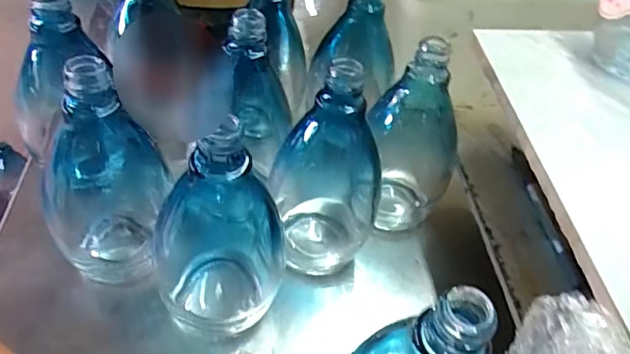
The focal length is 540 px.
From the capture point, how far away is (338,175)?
1.349ft

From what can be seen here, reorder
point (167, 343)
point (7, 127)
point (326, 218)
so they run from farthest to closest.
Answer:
point (7, 127) → point (326, 218) → point (167, 343)

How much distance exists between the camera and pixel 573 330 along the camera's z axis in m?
0.207

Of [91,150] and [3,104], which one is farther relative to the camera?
[3,104]

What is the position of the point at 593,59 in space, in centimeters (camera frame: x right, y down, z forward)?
(19.4, -8.2, 37.6)

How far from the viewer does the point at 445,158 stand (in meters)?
0.428

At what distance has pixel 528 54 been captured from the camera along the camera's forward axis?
0.379 m

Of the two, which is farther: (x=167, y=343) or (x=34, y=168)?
(x=34, y=168)

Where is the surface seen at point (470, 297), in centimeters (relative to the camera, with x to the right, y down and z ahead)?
(5.8, 4.5, 20.0)

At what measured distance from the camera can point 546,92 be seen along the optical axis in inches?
13.86

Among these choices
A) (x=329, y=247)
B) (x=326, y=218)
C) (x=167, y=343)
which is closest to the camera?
(x=167, y=343)

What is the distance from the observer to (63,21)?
34.0cm

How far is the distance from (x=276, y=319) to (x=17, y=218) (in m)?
0.208

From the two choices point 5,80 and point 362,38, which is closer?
point 362,38

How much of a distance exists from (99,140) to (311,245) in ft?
0.530

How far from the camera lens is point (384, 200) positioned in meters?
0.419

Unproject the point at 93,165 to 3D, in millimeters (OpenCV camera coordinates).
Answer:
(-155, -8, 379)

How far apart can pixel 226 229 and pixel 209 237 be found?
0.47 inches

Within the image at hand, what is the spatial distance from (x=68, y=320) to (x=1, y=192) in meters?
0.912

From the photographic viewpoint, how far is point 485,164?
0.401m

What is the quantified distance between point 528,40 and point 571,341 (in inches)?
9.98

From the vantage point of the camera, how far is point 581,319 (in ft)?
0.685

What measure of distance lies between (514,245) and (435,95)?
0.112m
